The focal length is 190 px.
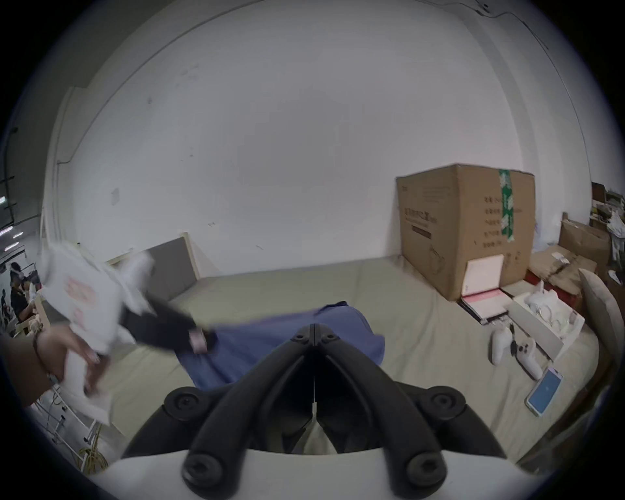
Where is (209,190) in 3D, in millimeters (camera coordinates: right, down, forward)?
(-720, -418, 1118)

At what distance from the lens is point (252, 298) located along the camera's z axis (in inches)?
33.60

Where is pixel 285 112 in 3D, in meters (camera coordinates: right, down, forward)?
(-0.171, -0.869, 0.947)

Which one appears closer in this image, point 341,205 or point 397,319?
point 397,319

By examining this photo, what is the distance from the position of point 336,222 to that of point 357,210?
15.0cm

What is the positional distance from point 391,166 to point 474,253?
731 millimetres

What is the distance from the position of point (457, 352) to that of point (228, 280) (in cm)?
124.1

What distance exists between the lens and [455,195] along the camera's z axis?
472 millimetres

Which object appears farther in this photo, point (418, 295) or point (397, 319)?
point (418, 295)

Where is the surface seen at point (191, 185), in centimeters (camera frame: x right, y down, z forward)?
(-88.6, -47.3, 111.6)

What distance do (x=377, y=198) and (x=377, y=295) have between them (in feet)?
2.049

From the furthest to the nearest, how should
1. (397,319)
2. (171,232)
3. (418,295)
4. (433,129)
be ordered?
(171,232)
(433,129)
(418,295)
(397,319)

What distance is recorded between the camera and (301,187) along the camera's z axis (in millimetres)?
1074

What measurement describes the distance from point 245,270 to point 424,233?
44.56 inches

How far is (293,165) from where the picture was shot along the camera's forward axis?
104.1 cm

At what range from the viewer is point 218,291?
0.992 meters

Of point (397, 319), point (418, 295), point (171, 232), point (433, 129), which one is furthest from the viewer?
point (171, 232)

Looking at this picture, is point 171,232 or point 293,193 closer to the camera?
point 293,193

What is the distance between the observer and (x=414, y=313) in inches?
21.43

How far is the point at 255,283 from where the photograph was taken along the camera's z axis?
103.9 cm

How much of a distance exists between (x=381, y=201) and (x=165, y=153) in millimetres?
1698

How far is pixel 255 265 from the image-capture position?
123.3 cm

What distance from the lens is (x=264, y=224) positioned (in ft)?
3.786
